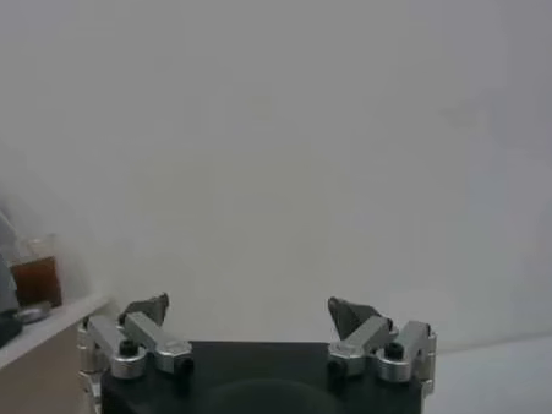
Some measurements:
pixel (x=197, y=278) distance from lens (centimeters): 69.5
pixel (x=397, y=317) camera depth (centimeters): 67.1
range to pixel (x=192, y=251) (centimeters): 69.1
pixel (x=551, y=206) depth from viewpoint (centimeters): 63.7
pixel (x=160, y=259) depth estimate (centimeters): 69.7
